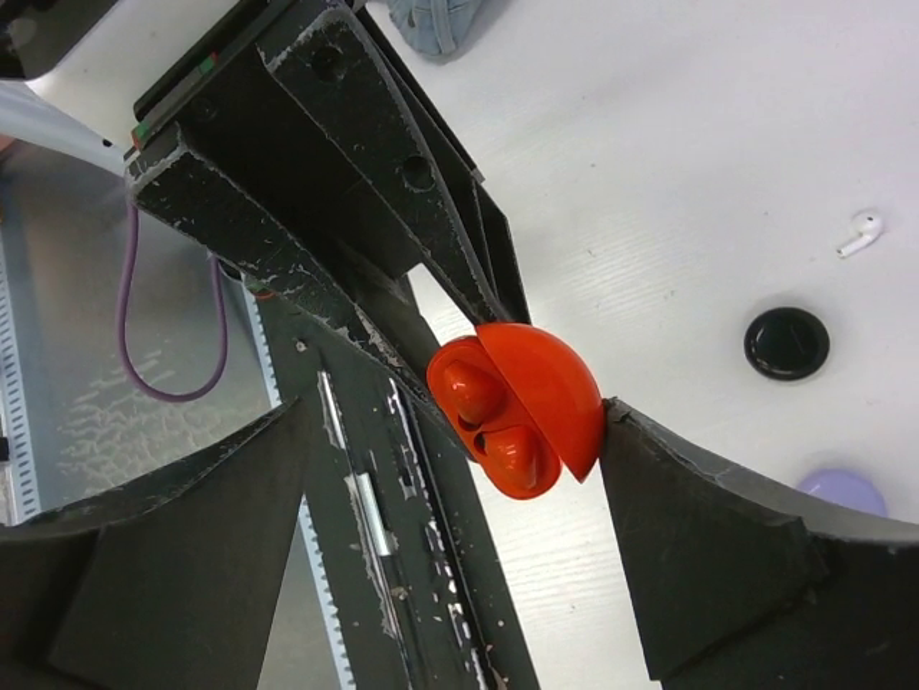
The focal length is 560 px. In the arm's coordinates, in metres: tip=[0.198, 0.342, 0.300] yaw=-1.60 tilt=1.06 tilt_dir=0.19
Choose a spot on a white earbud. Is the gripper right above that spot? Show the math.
White earbud: at (866, 223)
Going straight down, the gripper lands at: (452, 410)
Offset right in the picture ≈ 0.181 m
Offset up in the picture ≈ 0.125 m
Picture right, in the arm's axes = (cos(yaw), sin(yaw)) = (cos(-1.60), sin(-1.60)) = (-0.029, -1.000)
Picture up, in the arm's axes = (-sin(yaw), cos(yaw)) = (1.000, -0.029)
Move = offset right × picture right + offset up × picture up = 0.181 × (-0.029, -1.000) + 0.125 × (1.000, -0.029) = (0.120, -0.185) m
New position = tip + move = (0.198, 0.342) + (0.120, -0.185) = (0.318, 0.157) m
Length of the move = √(0.120² + (-0.185)²) = 0.221 m
Lined up (within 0.02 m)? 0.221 ≥ 0.02, so no
